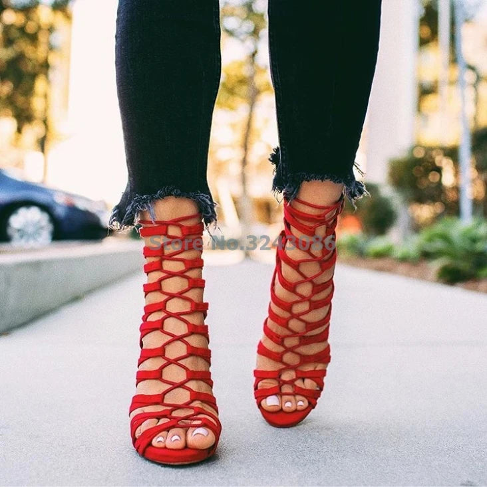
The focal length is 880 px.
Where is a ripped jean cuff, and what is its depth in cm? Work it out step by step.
Location: (147, 202)
Edges: (112, 211), (216, 203)
Apparent size = √((216 - 112)² + (211 - 203)²) = 104 px
Real size ≈ 11.2 cm
Depth = focal length · real size / apparent size = 880 · 11.2 / 104 = 94.8 cm
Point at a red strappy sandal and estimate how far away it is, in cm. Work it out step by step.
Location: (191, 329)
Edges: (171, 220), (173, 463)
Apparent size = √((173 - 171)² + (463 - 220)²) = 243 px
Real size ≈ 25.8 cm
Depth = focal length · real size / apparent size = 880 · 25.8 / 243 = 93.4 cm
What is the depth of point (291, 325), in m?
0.961
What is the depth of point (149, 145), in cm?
93.2
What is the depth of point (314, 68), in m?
0.934
